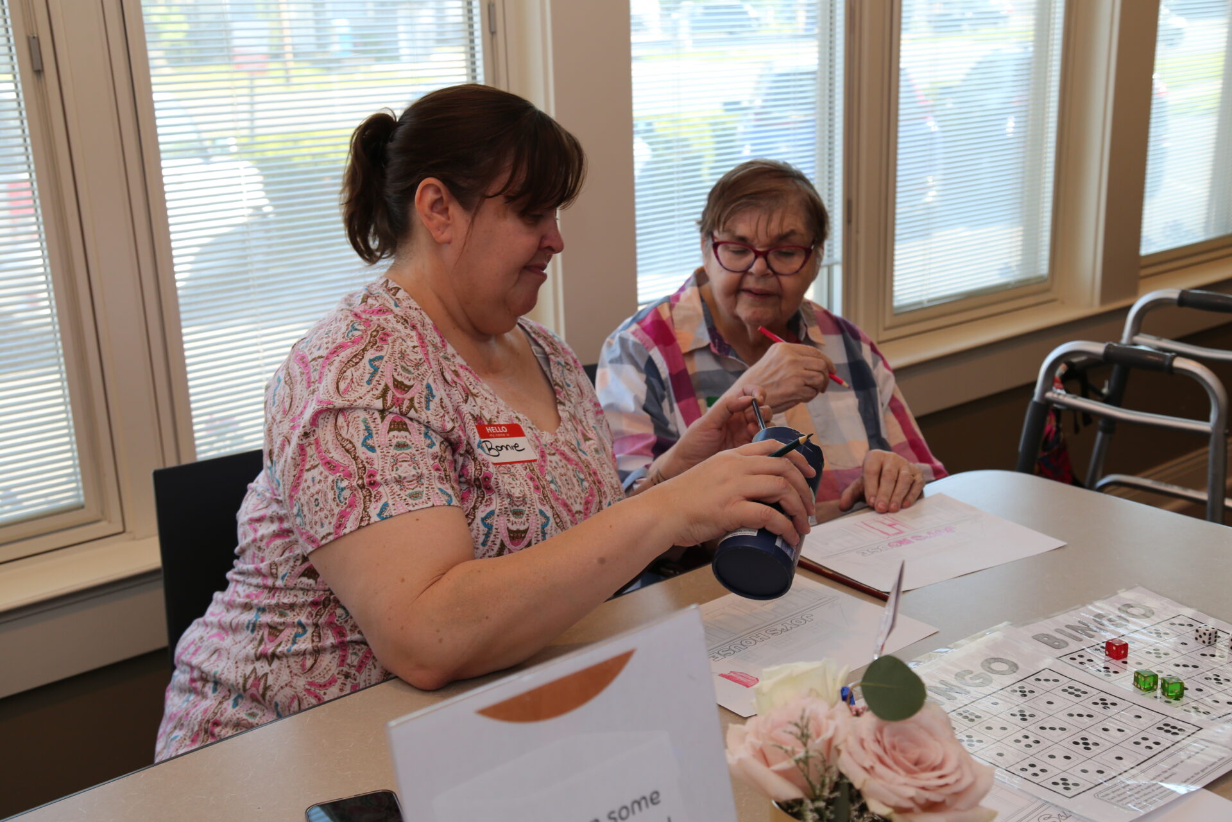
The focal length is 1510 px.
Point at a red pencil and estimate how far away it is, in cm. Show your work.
Pixel: (783, 340)
Edge pixels: (758, 325), (846, 384)
Apparent size = sqrt((846 - 758)**2 + (384 - 325)**2) = 106 px
Real size ~ 13.6 cm
Distance from the camera = focal length * real size / apparent size = 1510 * 13.6 / 106 = 193.7 cm
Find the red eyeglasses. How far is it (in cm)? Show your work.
Pixel: (751, 255)
Edge pixels: (715, 253), (807, 260)
Apparent size = sqrt((807 - 715)**2 + (260 - 253)**2) = 92 px
Real size ~ 12.3 cm
Distance from the camera = focal length * real size / apparent size = 1510 * 12.3 / 92 = 201.9 cm
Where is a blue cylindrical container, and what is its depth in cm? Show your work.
Pixel: (764, 546)
Edge pixels: (744, 595), (800, 434)
Apparent size = sqrt((800 - 744)**2 + (595 - 434)**2) = 170 px
Real size ~ 15.1 cm
Distance from the camera = focal length * real size / apparent size = 1510 * 15.1 / 170 = 134.1 cm
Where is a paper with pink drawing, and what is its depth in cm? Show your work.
Pixel: (922, 544)
Edge pixels: (801, 551), (1060, 541)
Apparent size = sqrt((1060 - 801)**2 + (551 - 541)**2) = 259 px
Real size ~ 28.1 cm
Distance from the camera = focal length * real size / apparent size = 1510 * 28.1 / 259 = 163.8 cm
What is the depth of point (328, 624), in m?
1.457
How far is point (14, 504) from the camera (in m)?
1.917
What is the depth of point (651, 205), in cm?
251.3
